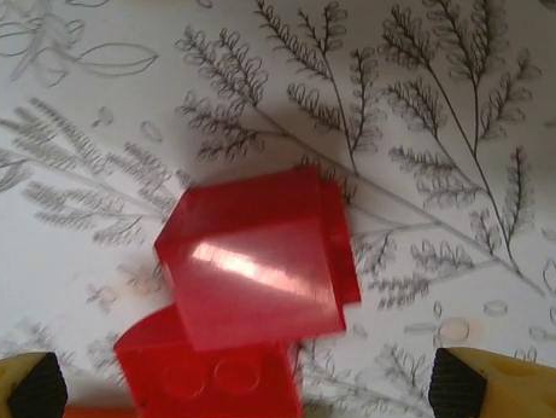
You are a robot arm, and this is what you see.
So which is further, pixel (88, 303) or pixel (40, 157)? Answer: pixel (88, 303)
In this image, which is closer: pixel (290, 313) or pixel (323, 402)? Answer: pixel (290, 313)
Tell me the distance between the camera and pixel (63, 186). (in m) Answer: 0.133 meters
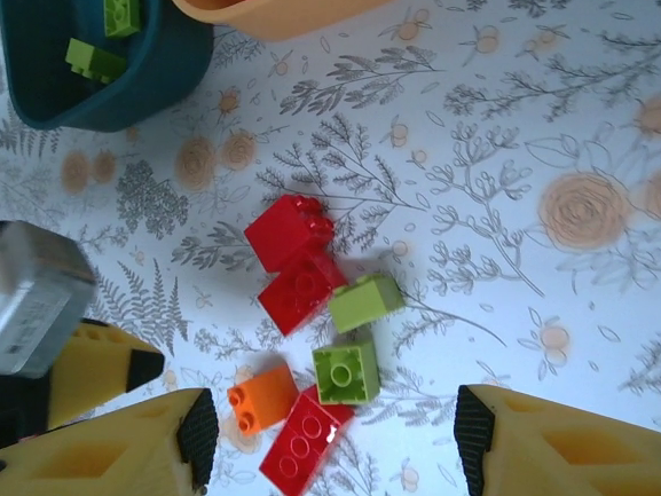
So which is further, pixel (195, 48) or pixel (524, 423)? Answer: pixel (195, 48)
In this image, which is closer: pixel (409, 60) or pixel (239, 463)? Answer: pixel (409, 60)
Tell me the distance between the camera and pixel (88, 160). (in m) Answer: 0.395 meters
